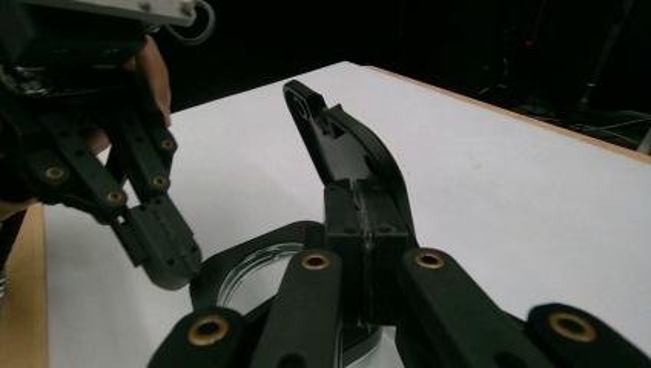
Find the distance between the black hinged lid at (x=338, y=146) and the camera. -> approx. 13.0 centimeters
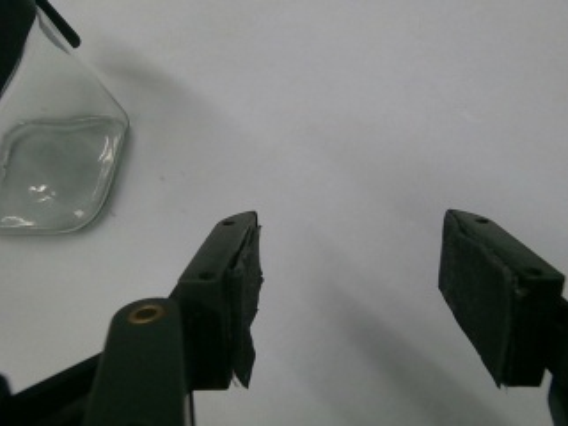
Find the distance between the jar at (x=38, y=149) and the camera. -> approx. 21.1 centimeters
